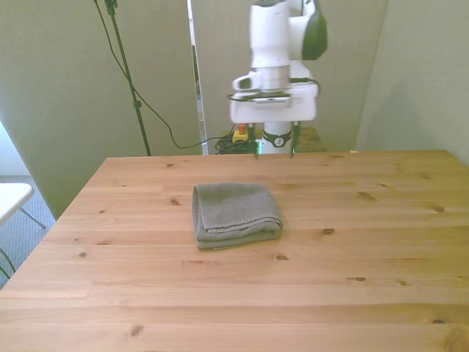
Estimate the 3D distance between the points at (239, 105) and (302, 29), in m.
0.220
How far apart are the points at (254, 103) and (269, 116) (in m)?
0.048
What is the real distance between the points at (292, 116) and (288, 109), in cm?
2.1
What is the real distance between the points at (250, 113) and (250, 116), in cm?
0.9
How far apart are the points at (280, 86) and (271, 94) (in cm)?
2.7
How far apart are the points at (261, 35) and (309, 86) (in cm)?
15.9
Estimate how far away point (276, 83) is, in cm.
63.3
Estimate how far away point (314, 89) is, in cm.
66.2
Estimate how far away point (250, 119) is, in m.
0.701
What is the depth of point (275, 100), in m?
0.675
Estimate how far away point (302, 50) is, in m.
0.672
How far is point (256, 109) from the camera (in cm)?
68.9
